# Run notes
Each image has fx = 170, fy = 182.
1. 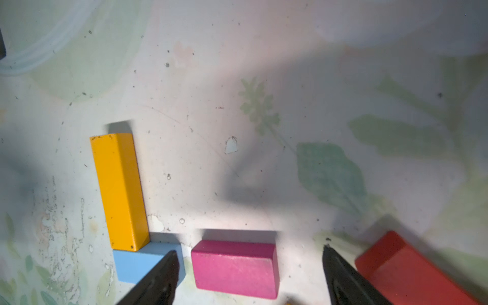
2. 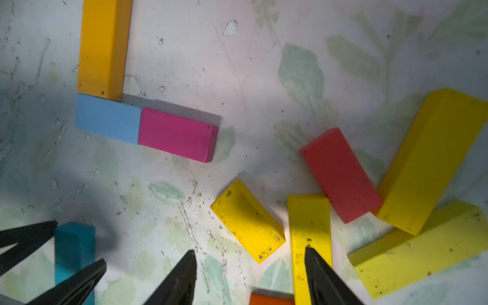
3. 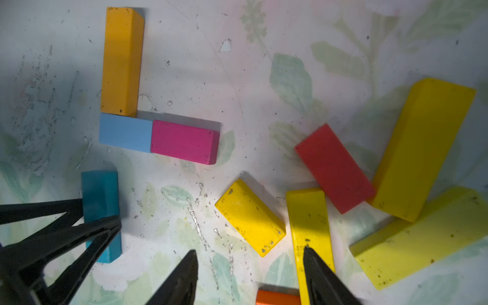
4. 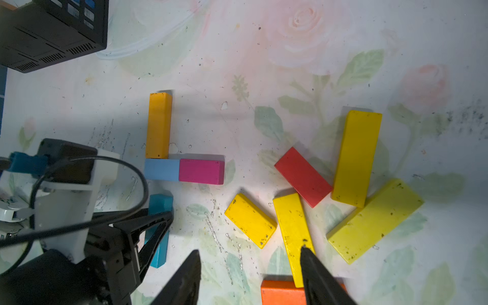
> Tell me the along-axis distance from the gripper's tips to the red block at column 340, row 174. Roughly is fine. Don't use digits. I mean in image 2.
Four centimetres
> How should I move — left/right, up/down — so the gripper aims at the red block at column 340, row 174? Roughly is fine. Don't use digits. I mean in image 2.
Right seven centimetres, then up two centimetres
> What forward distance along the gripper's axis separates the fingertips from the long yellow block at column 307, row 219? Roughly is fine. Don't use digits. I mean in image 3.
Four centimetres
